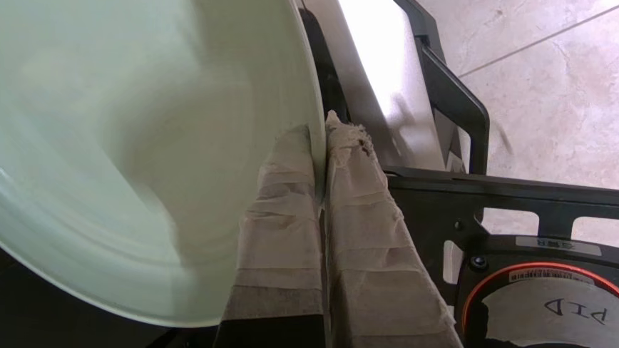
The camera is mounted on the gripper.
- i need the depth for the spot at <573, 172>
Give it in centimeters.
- 66.8 centimeters.
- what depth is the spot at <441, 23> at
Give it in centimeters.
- 66.0 centimeters.
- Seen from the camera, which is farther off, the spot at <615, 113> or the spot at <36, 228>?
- The spot at <615, 113>.
